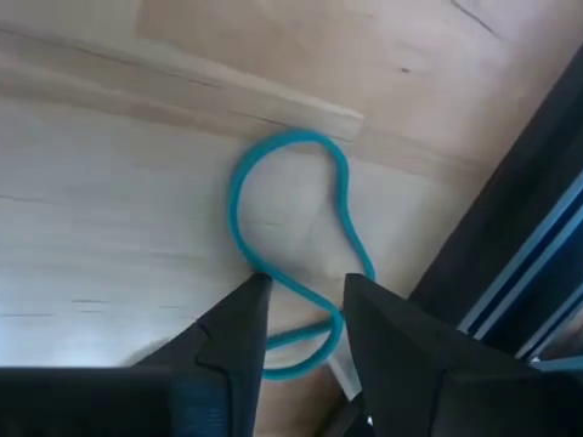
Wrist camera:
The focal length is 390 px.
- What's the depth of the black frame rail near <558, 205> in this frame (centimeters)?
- That's 11.2 cm.
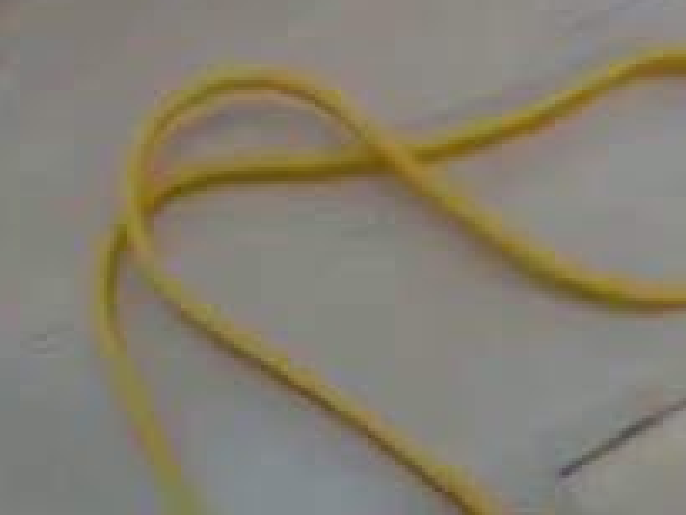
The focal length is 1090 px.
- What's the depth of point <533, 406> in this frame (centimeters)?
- That's 11.8 cm.
